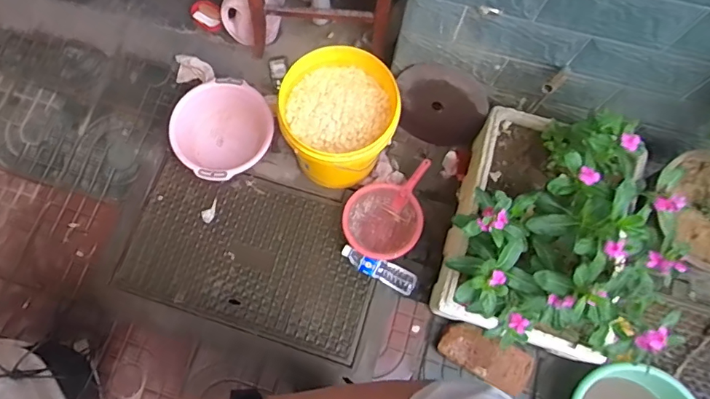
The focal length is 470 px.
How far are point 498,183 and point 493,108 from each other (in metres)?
0.20

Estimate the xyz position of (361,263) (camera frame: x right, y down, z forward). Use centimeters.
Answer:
(1.6, 18.3, 136.8)

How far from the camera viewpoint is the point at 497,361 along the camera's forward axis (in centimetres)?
122.1

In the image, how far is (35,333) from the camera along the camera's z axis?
1.28m

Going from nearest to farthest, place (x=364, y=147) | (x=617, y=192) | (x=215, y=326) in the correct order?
(x=617, y=192) < (x=364, y=147) < (x=215, y=326)

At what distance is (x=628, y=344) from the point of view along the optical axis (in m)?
0.94

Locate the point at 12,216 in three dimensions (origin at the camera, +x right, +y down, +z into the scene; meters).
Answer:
(-1.069, 0.054, 1.383)

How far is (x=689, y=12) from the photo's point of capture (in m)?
0.94

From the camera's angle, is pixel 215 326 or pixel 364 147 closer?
pixel 364 147

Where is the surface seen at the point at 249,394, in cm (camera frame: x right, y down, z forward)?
(-8.4, 15.4, 36.8)

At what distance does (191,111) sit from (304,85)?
426mm

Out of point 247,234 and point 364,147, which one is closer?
point 364,147

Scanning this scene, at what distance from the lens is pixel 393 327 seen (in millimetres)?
1347

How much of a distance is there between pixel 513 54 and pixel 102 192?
1.25 meters

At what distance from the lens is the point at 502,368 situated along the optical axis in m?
1.21

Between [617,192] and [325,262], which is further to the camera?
[325,262]

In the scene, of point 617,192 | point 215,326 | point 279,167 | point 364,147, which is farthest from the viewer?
point 279,167

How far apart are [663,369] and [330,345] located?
81.3 cm

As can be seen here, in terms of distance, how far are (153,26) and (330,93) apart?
75.0 centimetres

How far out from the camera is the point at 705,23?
939 millimetres

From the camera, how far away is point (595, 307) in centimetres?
93.6

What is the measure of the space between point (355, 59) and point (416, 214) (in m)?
0.46

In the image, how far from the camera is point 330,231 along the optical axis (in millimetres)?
1422
